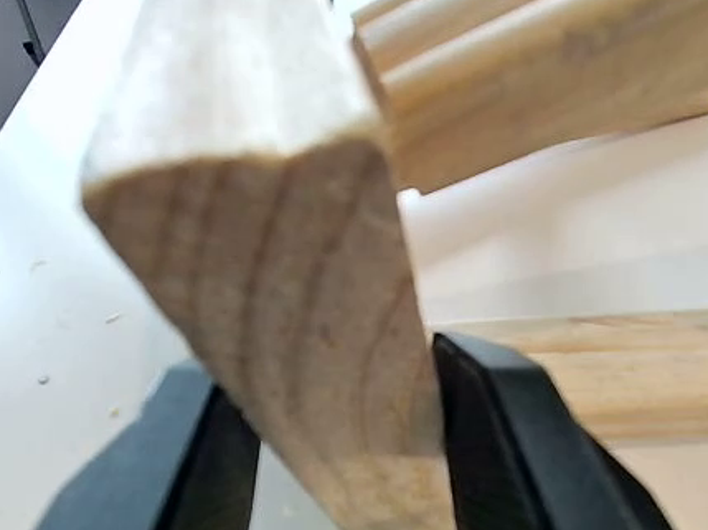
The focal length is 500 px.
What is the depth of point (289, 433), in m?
0.076
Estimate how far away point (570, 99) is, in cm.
10.1
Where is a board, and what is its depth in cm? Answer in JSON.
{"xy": [264, 243], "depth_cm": 5.5}
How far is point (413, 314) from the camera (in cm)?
6.5
